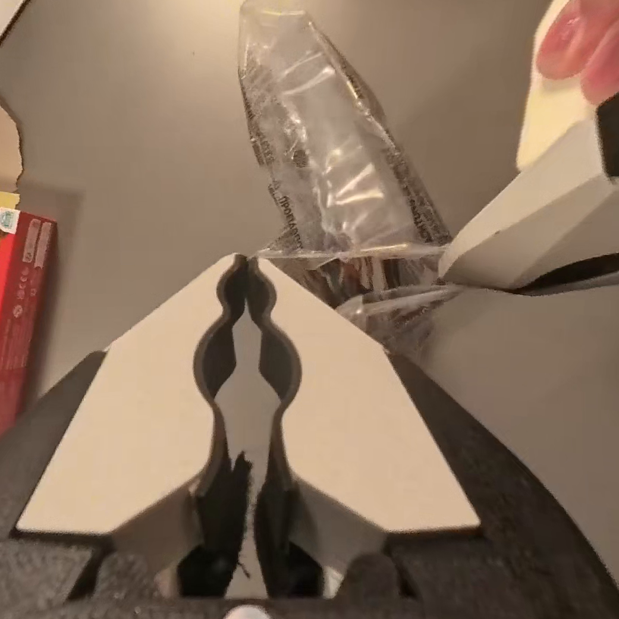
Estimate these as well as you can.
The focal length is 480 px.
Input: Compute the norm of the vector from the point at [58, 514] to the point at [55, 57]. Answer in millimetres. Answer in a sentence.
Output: Measured in 3D, the distance from the point at [58, 514] to the point at [55, 57] is 377 mm.
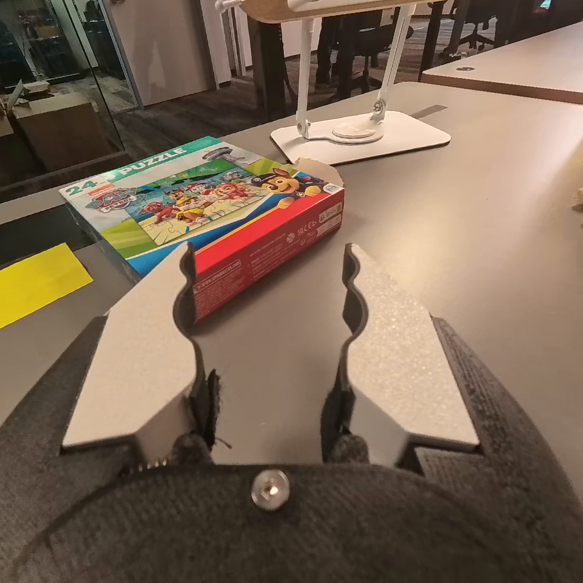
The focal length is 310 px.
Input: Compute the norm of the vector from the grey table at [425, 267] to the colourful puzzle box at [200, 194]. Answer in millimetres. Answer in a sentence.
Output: Measured in 3D, the distance from the grey table at [425, 267] to the colourful puzzle box at [200, 194] is 201 mm.
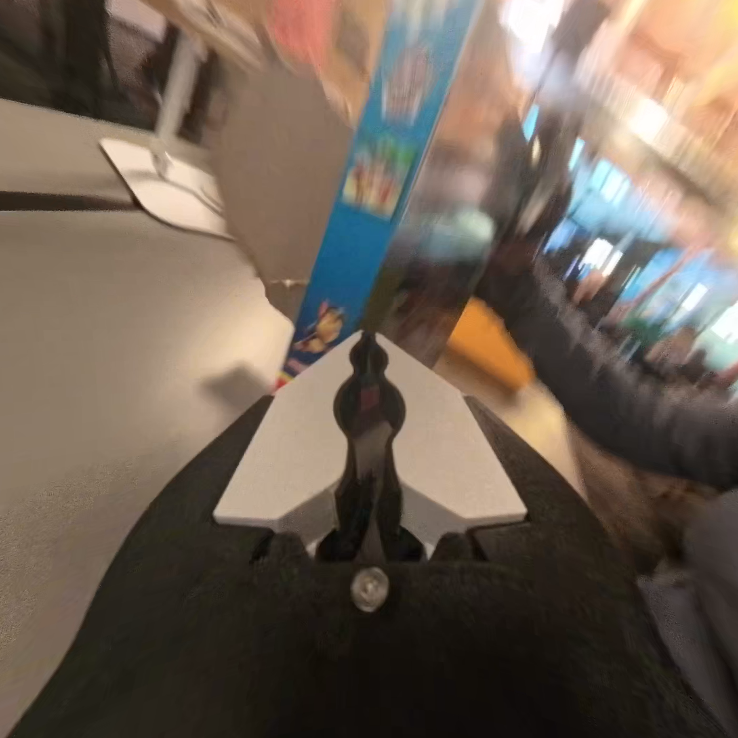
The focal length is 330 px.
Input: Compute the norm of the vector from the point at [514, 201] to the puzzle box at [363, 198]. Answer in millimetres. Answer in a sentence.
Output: Measured in 3D, the distance from the point at [514, 201] to the puzzle box at [363, 198] is 154 mm.
